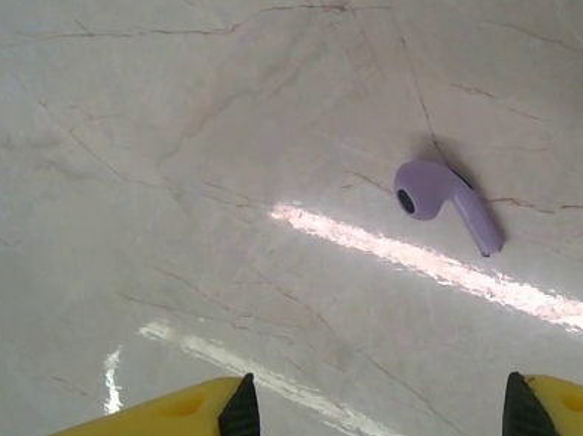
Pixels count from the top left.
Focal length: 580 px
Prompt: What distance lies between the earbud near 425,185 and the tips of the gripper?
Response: Approximately 6.3 cm

